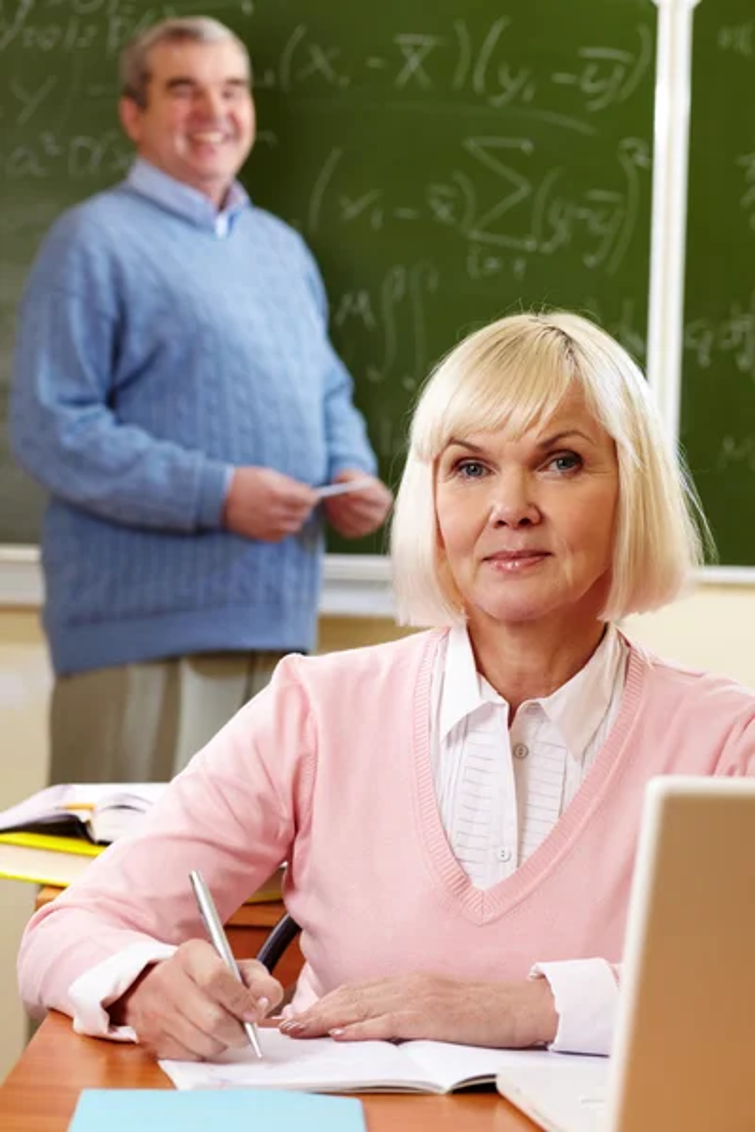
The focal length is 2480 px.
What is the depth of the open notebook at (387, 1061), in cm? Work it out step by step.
Endpoints: (161, 1066), (566, 1058)
Real span ≈ 22.7 cm
Span in pixels = √((566 − 161)² + (1066 − 1058)²) = 405 px
Depth = focal length × real span ÷ span in pixels = 2480 × 22.7 ÷ 405 = 139.0 cm
